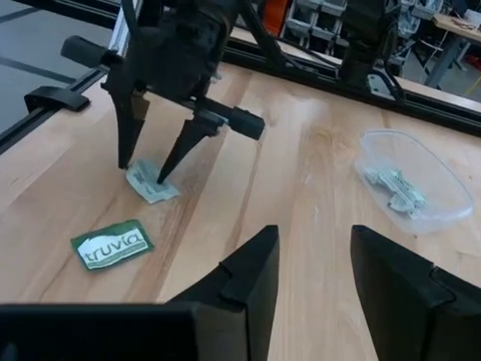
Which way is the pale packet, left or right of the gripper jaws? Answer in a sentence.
The pale packet lies to the gripper's left.
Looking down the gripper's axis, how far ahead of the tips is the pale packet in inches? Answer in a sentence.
Measured along the approach axis, the fingertips are short of the pale packet by 7.7 inches.
